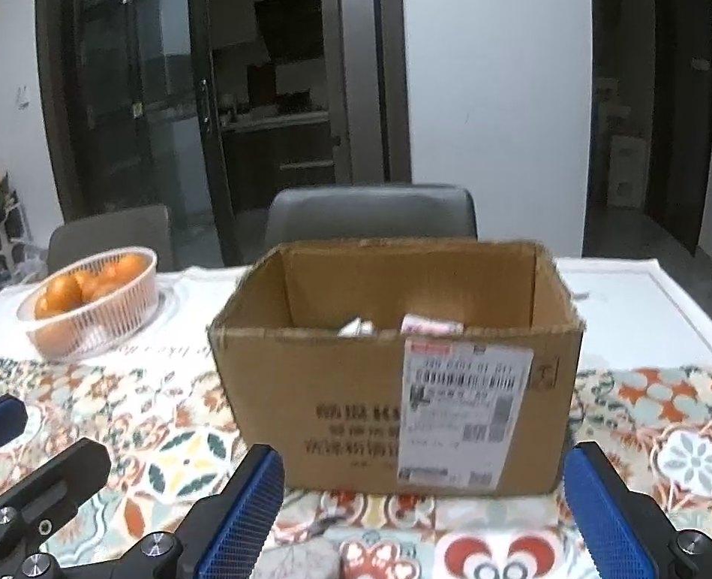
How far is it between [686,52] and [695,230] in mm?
1231

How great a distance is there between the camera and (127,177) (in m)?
1.800

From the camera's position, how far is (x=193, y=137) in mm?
1681

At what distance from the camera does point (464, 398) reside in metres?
0.267

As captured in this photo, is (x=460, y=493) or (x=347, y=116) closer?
(x=460, y=493)

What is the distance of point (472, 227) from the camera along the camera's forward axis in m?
0.721

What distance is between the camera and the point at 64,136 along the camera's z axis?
66.84 inches

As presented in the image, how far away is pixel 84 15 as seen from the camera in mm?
1493

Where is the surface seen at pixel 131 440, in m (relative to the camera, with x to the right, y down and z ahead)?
(-0.234, 0.147, 0.417)

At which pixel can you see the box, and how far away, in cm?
[401,378], 26.8 cm

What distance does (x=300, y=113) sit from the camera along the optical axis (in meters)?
3.514

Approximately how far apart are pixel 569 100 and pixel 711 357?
3.669ft

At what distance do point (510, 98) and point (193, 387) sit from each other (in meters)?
1.256

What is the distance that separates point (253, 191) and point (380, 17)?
2490 millimetres

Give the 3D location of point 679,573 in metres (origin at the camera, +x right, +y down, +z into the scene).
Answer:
(0.055, 0.050, 0.055)

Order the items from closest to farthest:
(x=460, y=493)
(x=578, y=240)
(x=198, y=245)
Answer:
(x=460, y=493) → (x=578, y=240) → (x=198, y=245)

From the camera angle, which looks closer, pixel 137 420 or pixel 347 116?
pixel 137 420

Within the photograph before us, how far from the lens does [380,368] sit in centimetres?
26.8

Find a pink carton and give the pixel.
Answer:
(431, 326)
